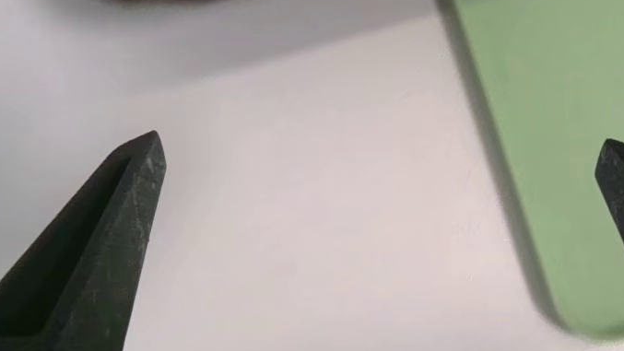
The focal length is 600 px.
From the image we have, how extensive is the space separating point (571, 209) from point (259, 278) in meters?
0.20

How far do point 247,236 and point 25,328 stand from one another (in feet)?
0.95

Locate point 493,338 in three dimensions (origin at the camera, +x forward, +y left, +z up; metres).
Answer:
(0.355, -0.110, -0.098)

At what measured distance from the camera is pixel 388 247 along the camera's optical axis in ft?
1.19

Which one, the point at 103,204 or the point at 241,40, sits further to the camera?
the point at 241,40

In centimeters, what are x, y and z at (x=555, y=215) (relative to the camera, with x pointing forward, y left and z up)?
(36.3, -15.1, -2.5)

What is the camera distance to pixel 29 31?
38.7 centimetres

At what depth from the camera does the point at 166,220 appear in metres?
0.37

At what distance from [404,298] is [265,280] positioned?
84 mm

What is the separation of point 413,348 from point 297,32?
21.0cm

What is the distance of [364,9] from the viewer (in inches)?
15.20

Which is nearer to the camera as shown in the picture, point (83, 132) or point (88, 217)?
point (88, 217)

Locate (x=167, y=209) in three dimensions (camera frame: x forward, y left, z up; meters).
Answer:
(0.369, 0.089, -0.021)

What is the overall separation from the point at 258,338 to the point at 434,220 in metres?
0.13

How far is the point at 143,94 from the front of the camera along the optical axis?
0.38m

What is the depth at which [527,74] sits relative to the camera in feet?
1.23

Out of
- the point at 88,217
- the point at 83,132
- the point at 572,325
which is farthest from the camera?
the point at 83,132

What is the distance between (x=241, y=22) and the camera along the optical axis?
0.39m

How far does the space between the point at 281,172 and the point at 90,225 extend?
27.7 centimetres

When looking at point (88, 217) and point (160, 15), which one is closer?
point (88, 217)

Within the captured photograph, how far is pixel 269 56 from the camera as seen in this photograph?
382 mm

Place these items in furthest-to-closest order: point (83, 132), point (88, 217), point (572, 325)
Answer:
1. point (83, 132)
2. point (572, 325)
3. point (88, 217)

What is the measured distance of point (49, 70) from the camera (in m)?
0.38
